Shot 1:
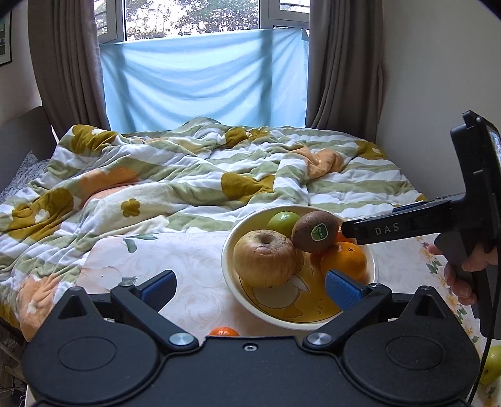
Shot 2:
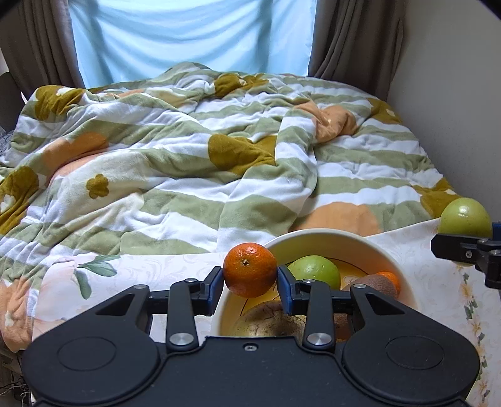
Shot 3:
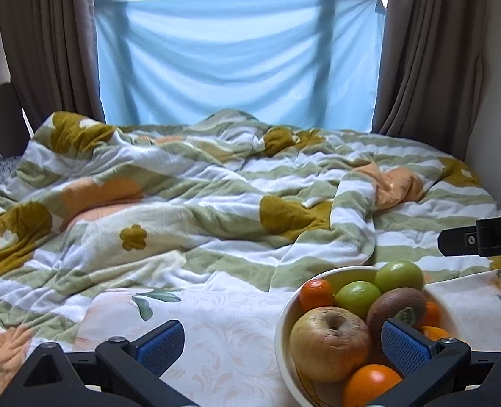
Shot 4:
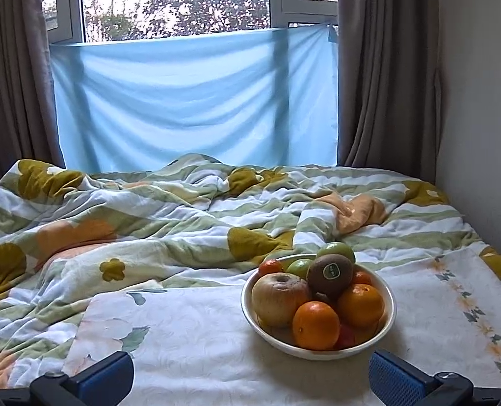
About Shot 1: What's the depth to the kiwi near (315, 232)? ~24 centimeters
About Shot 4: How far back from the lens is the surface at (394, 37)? ~134 centimeters
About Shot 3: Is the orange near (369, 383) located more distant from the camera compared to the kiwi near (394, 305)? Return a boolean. false
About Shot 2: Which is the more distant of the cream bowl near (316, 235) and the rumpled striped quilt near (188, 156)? the rumpled striped quilt
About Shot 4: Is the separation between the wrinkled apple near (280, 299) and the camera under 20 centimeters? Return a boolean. false
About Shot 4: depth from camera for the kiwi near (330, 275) ~41 centimeters
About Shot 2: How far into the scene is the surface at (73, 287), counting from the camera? ~20 centimeters
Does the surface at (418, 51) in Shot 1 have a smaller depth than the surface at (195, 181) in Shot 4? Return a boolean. true
